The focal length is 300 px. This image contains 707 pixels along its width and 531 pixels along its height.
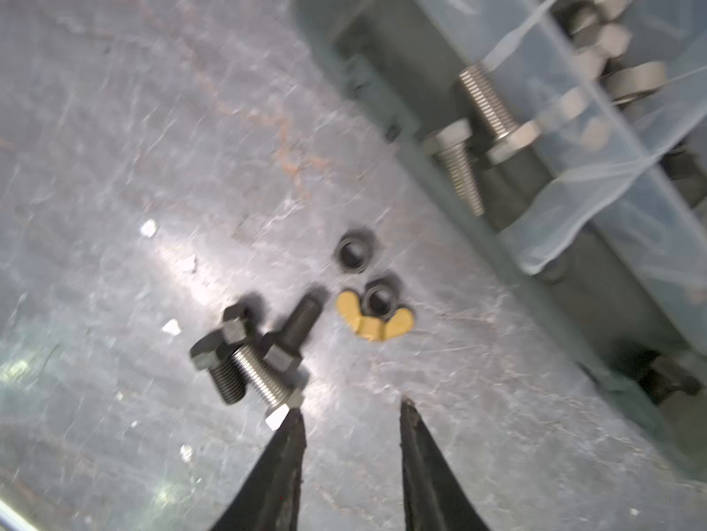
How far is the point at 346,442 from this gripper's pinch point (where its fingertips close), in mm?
129

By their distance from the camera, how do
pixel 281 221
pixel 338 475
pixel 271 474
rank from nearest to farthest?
pixel 271 474
pixel 281 221
pixel 338 475

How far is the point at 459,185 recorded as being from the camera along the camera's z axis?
0.159 meters

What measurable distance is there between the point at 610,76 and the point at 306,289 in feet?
0.636

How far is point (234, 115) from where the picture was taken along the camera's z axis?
0.556ft

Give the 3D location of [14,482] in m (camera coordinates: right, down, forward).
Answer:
(-0.234, 0.139, 0.201)

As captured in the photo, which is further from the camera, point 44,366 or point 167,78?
point 44,366

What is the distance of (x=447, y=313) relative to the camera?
0.194 m

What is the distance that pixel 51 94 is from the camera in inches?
6.40

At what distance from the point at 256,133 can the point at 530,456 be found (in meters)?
0.269

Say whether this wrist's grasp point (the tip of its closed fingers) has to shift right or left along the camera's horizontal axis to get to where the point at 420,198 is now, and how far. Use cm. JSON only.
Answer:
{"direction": "right", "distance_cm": 3.8}

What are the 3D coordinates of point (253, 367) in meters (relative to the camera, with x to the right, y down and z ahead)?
(-0.061, 0.058, 0.181)

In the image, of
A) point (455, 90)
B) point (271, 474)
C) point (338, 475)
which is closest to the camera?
point (271, 474)

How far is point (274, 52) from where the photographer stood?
0.541 feet

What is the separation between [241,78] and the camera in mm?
166

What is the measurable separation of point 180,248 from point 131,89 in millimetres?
88

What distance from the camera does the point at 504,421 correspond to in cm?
20.9

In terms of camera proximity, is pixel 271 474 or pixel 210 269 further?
pixel 210 269

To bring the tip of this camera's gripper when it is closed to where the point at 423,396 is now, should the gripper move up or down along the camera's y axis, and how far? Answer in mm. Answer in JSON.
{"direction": "down", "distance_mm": 32}

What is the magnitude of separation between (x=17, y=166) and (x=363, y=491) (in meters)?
0.292

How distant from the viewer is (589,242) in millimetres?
189

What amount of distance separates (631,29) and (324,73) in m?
0.160

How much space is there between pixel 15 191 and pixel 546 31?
28.6cm

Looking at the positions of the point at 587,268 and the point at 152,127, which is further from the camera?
the point at 587,268

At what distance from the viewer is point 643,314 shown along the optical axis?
0.199m

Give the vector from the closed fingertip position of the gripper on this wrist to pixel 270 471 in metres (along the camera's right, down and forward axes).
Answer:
(-0.021, -0.005, -0.027)

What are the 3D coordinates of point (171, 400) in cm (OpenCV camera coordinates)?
(-12.2, 8.4, 19.7)
